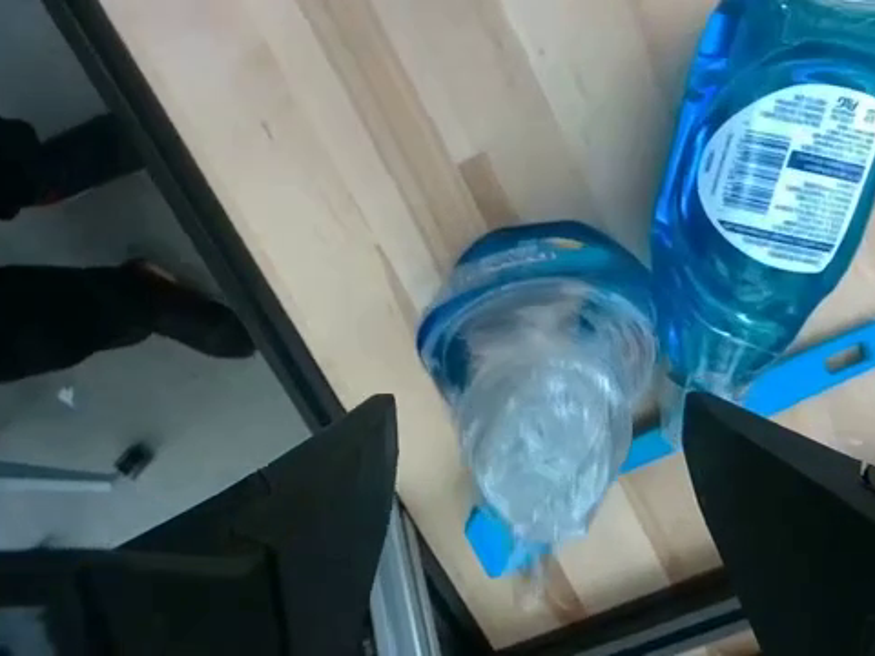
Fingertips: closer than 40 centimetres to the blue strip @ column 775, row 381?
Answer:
Yes.
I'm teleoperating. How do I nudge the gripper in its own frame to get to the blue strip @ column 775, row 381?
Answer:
Right by 10.7 centimetres / down by 5.5 centimetres / forward by 13.0 centimetres.
